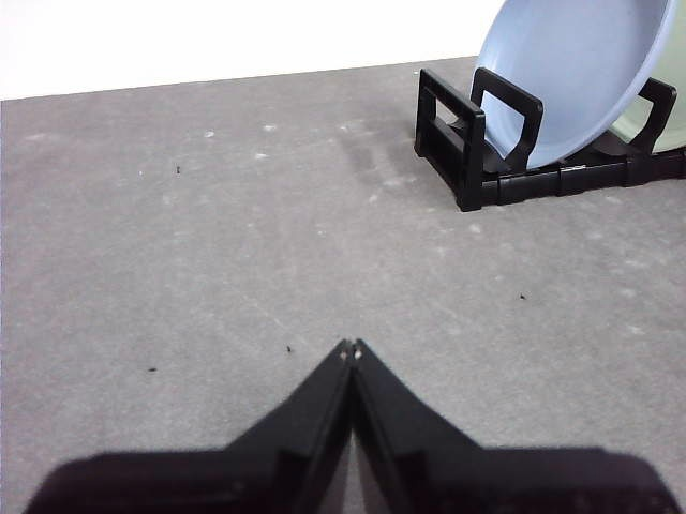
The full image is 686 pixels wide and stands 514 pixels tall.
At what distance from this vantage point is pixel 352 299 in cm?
30.1

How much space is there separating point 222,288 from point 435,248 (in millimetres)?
148

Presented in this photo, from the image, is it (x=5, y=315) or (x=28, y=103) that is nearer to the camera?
(x=5, y=315)

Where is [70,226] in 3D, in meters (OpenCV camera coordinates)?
(-0.214, -0.024, 0.372)

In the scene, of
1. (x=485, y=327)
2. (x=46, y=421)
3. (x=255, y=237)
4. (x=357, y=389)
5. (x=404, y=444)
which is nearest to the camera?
(x=404, y=444)

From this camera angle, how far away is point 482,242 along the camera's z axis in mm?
347

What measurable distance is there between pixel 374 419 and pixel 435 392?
0.538 ft

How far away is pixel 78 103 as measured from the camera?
0.600 metres

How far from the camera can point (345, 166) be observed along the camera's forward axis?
17.69 inches

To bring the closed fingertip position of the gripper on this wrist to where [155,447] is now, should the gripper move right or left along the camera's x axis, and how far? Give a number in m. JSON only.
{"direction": "left", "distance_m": 0.089}

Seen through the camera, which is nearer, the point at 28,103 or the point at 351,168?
the point at 351,168

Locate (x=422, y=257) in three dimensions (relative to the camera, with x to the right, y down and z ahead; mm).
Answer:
(49, 0, 335)

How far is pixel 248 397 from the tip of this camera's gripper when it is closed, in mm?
129

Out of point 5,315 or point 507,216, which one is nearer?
point 5,315

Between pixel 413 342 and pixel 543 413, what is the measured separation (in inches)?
2.92

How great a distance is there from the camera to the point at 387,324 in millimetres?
282

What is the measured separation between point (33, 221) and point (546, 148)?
40.3cm

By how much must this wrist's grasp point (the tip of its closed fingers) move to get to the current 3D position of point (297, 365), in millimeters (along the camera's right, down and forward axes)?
(-29, 31, 126)

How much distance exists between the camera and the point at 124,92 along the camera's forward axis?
0.626m

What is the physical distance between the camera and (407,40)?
27.97 inches

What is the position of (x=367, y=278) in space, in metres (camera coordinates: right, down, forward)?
(0.010, 0.014, 0.316)

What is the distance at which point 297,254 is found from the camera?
0.339 m

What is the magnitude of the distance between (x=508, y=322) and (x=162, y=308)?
20.6 centimetres

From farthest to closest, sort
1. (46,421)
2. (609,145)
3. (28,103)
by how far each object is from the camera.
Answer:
1. (28,103)
2. (609,145)
3. (46,421)

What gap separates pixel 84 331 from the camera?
0.926ft

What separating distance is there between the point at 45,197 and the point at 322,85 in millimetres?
363

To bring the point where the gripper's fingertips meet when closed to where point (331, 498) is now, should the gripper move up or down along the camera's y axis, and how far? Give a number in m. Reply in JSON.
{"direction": "down", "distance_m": 0.022}
